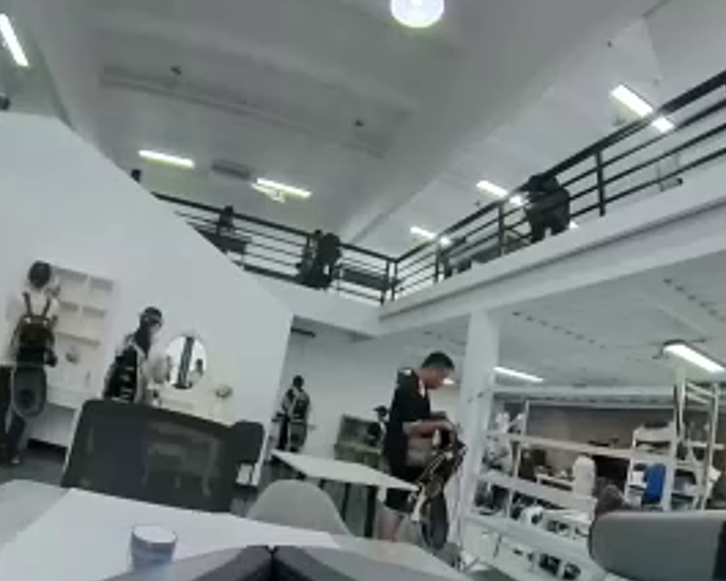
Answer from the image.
Query: Which is closer to where the photo was taken from, the surface at (x=256, y=415) or the surface at (x=365, y=305)?
Result: The surface at (x=256, y=415).
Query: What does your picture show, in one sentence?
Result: It shows a bright, two-level workspace with tables, chairs and shelving, where a person in dark clothes stands looking down at something they are handling.
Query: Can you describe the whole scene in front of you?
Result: I see a large white indoor space with an upper level behind dark railings and bright strip lights on the ceiling. A person in dark clothes stands near a white table, looking down at something in their hands. Closer to me are a pale tabletop, a dark mesh-backed chair and a small round container, with white shelving on the right.
Query: How far does the camera sit from the point at (x=154, y=538)? In meters, please. Roughly is fine.
Result: 0.5m.
Query: What is the direct line distance between the surface at (x=645, y=231) and the point at (x=154, y=538)? In meters, please. Roughly is fine.
Result: 2.9m.
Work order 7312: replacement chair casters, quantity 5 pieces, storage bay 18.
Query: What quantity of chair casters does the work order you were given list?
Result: The work order lists 5 pieces.
